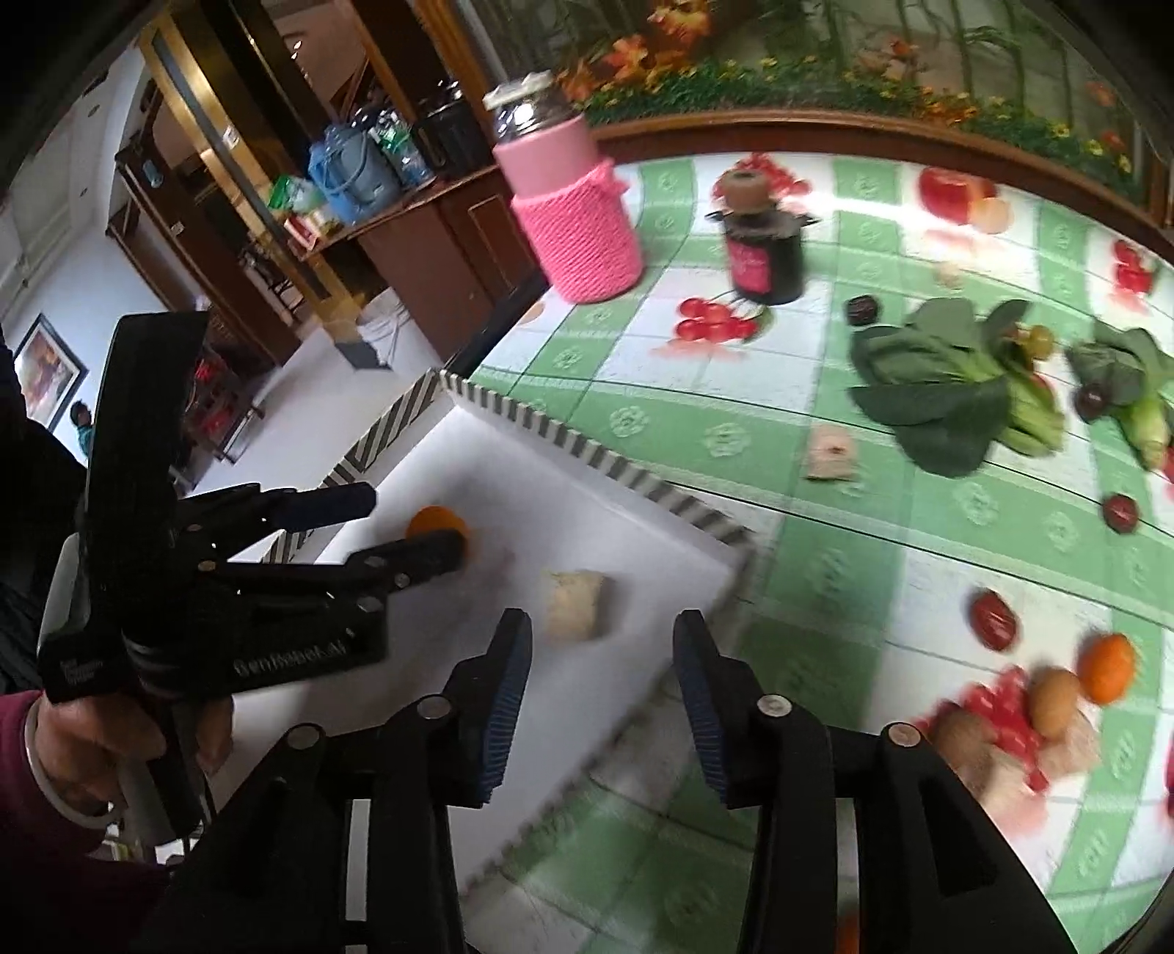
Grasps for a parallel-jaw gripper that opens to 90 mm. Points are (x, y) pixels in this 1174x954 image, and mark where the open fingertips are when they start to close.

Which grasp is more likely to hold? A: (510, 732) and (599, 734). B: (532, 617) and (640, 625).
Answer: B

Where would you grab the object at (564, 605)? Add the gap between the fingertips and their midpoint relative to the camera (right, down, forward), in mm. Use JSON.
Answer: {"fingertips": [[541, 615], [632, 611]], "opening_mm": 41, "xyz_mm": [-6, 46, 189]}

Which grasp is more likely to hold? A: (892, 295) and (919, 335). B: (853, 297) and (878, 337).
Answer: B

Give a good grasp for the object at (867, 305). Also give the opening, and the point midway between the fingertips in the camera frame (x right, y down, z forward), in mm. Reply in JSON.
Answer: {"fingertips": [[848, 341], [878, 296]], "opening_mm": 63, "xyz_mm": [173, -123, 238]}

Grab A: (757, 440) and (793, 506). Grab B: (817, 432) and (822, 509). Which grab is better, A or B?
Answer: B

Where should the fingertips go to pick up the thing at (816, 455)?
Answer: [[786, 460], [872, 478]]

